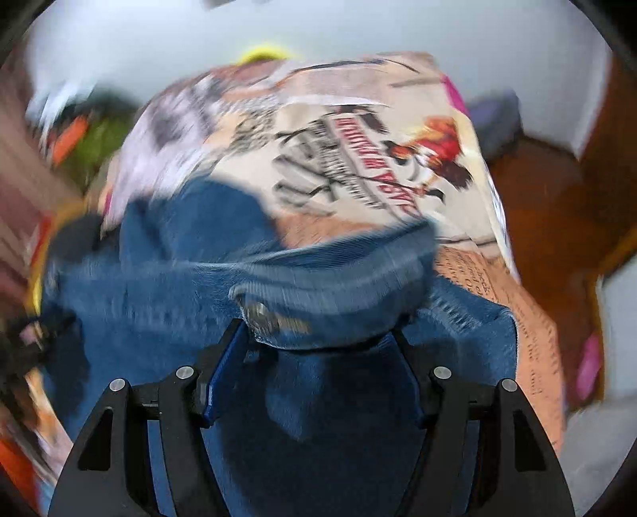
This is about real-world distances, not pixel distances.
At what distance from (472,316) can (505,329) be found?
0.073 ft

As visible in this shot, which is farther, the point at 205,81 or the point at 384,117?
the point at 205,81

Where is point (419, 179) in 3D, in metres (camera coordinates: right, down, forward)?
(0.146, -0.114, 0.295)

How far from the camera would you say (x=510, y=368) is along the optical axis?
0.091m

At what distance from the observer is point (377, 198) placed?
0.262 meters

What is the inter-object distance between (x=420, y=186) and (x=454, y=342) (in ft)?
0.778

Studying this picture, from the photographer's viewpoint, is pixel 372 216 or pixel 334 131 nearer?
pixel 372 216

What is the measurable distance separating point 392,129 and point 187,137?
0.386 metres

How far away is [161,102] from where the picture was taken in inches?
15.98

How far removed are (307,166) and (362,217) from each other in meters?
0.121

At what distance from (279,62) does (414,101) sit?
0.328 meters

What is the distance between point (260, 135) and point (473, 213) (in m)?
0.356

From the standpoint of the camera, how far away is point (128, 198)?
37.8 cm

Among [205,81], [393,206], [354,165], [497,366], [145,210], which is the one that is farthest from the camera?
[205,81]

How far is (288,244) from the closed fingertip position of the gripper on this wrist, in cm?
7.3

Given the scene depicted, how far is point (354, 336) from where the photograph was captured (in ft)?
0.344

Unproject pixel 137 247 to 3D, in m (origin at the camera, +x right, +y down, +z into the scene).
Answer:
(-0.162, -0.015, 0.188)

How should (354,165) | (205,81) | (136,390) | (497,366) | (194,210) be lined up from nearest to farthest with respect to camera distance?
(136,390)
(497,366)
(194,210)
(354,165)
(205,81)

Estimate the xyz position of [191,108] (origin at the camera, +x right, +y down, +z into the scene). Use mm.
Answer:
(-256, -333, 407)

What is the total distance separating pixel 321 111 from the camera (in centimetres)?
37.9

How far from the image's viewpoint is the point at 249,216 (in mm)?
164

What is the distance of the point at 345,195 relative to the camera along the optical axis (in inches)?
10.20

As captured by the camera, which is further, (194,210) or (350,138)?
(350,138)

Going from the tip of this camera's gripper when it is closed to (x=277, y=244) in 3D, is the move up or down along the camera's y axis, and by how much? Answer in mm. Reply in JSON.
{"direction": "up", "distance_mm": 48}

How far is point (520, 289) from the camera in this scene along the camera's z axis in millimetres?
189

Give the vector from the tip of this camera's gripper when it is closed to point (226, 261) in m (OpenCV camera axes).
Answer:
(-0.054, -0.038, 0.019)

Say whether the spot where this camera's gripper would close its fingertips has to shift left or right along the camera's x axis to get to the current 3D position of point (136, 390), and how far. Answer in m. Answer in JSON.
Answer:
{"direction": "left", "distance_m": 0.062}
